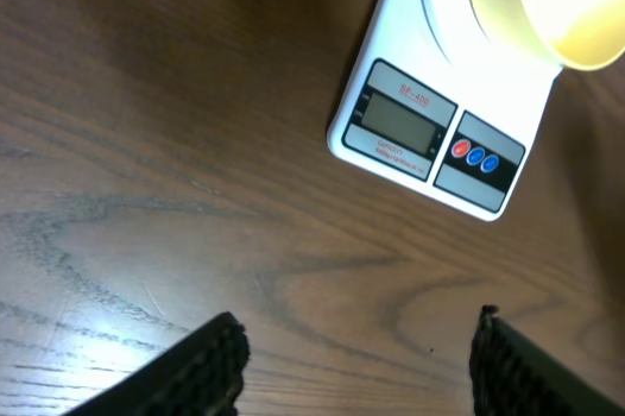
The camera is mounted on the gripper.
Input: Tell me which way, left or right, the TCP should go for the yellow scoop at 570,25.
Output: Should be right.
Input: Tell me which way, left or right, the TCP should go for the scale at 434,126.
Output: Should be right.
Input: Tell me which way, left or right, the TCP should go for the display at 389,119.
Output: Should be right.
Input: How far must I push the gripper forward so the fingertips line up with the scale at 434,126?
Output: 17.5 cm ahead.
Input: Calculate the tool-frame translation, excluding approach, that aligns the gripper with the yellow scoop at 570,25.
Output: The gripper should go 14.0 cm to the right and 6.5 cm up.
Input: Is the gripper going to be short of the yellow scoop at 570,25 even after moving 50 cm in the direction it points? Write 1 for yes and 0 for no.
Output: 0
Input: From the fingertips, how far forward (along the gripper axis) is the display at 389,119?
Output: It's 16.2 cm.
